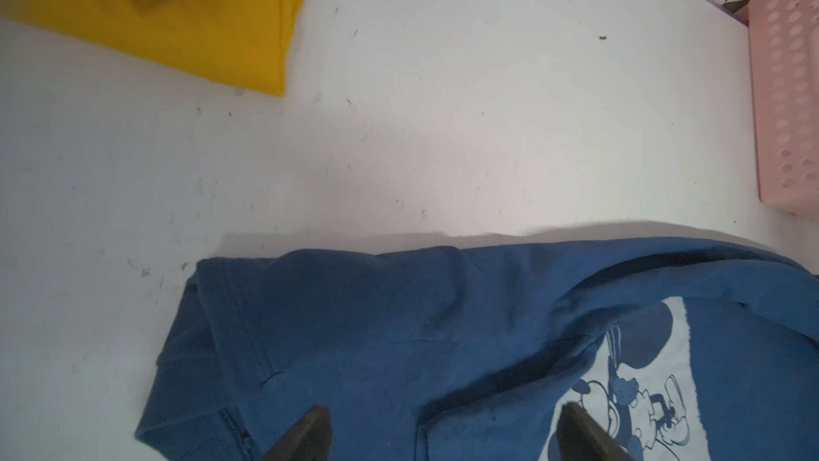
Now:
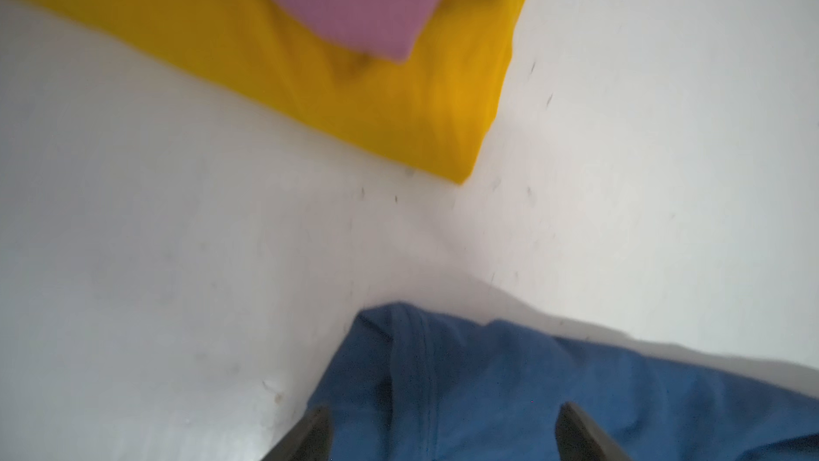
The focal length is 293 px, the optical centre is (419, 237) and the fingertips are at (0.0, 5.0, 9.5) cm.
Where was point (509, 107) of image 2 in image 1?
[320, 39]
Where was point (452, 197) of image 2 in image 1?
[281, 109]
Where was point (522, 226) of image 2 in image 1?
[347, 129]
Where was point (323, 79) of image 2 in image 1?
[128, 13]
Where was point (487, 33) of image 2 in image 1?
out of view
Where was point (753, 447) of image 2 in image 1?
[567, 291]
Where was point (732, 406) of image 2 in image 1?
[534, 264]
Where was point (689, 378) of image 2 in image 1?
[500, 255]
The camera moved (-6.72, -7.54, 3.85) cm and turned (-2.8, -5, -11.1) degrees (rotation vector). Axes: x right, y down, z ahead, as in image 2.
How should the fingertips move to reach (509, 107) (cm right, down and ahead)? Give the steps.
Same point in image 1: (320, 39)
Lens distortion: small
Without the rotation = (320, 39) rotated by (2.8, 5, 11.1) degrees = (386, 8)
Shift in x = 386 - 509 = -123 px
Pixels from centre = 386 - 419 = -33 px
Depth = (focal length * move right - pixels from centre * move ahead) / shift = (293 * (-6.72) - (-33) * 3.85) / (-123) = (-1968.96 - (-127.05)) / (-123) = -1841.91 / (-123) = 15.0 cm
Right of the camera: about 4.6 cm
Down from the camera: about -6.2 cm
From the fingertips = (right, down, depth) - fingertips = (4.6, -6.2, 15.0) - (0.0, 5.0, 9.5) = (4.6, -11.2, 5.5) cm
Is that point where the fingertips would close? no
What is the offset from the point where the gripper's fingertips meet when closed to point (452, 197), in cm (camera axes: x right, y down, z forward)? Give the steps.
Same point in image 1: (281, 109)
Lens distortion: small
Without the rotation = (281, 109) rotated by (2.8, 5, 11.1) degrees = (336, 74)
Shift in y = 74 - 197 = -123 px
Pixels from centre = 74 - 237 = -163 px
Depth = (focal length * move down - pixels from centre * move ahead) / shift = (293 * (-7.54) - (-163) * 3.85) / (-123) = (-2209.22 - (-627.55)) / (-123) = -1581.67 / (-123) = 12.9 cm
Right of the camera: about 1.4 cm
Down from the camera: about -1.6 cm
From the fingertips = (right, down, depth) - fingertips = (1.4, -1.6, 12.9) - (0.0, 5.0, 9.5) = (1.4, -6.6, 3.4) cm
Is that point where the fingertips would close? no
